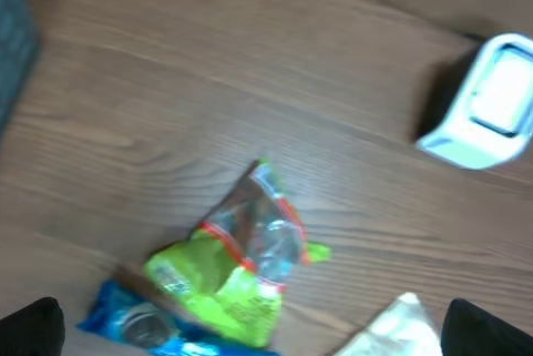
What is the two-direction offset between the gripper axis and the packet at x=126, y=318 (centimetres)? Shift 11.2 cm left and 17.9 cm down.
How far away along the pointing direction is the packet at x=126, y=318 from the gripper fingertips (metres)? 0.176 m.
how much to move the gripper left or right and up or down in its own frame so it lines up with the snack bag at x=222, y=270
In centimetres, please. You'd move 2.5 cm left and 14.9 cm down.
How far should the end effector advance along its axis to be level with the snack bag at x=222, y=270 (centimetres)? It's 21.0 cm.
